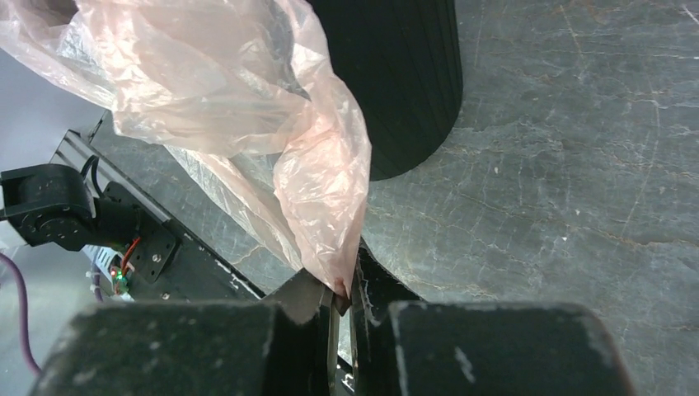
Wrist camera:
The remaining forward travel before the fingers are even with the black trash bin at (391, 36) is 11.7 cm.
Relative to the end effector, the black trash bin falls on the right.
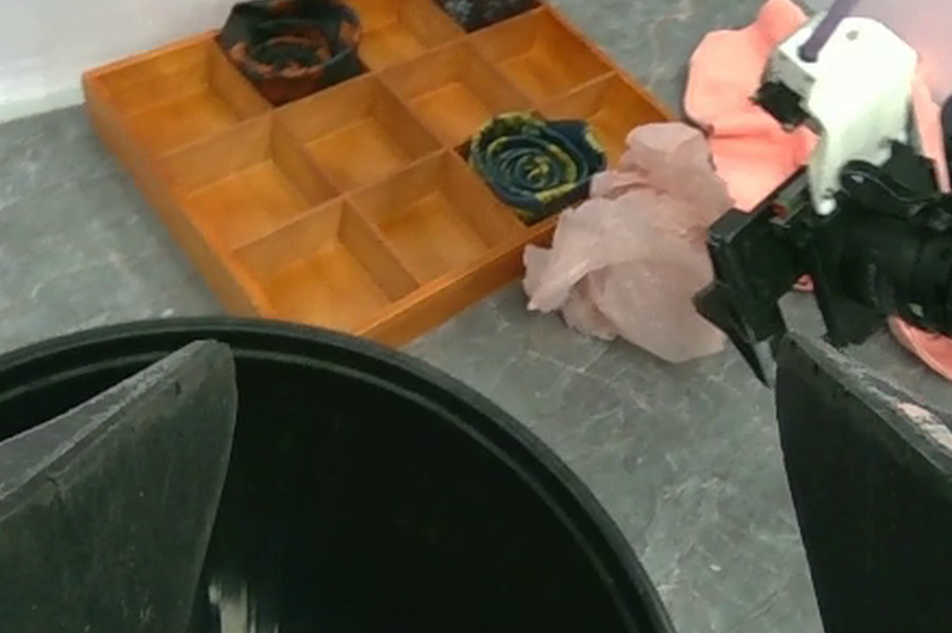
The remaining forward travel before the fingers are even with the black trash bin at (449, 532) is 3.5 cm.
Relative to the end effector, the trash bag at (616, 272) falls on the right.
